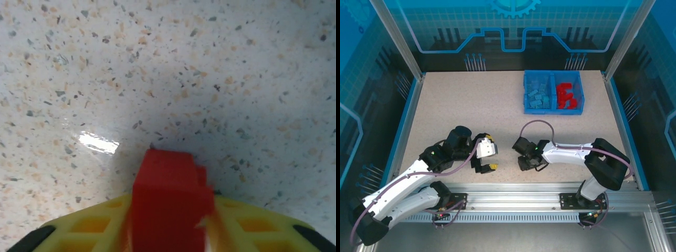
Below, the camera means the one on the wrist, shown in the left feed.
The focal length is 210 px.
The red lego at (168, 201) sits 0.067 m from the camera.
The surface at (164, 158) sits 0.082 m from the camera.
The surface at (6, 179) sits 0.099 m from the camera.
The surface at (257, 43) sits 0.075 m from the camera.
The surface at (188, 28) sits 0.076 m from the camera.
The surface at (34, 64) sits 0.085 m from the camera.
